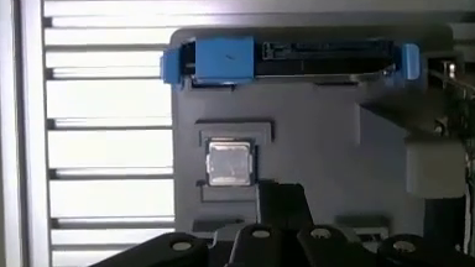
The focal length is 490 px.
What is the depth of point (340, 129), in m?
0.37
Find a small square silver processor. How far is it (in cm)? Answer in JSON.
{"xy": [229, 158], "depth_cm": 36.2}
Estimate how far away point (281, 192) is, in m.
0.16
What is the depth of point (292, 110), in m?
0.37
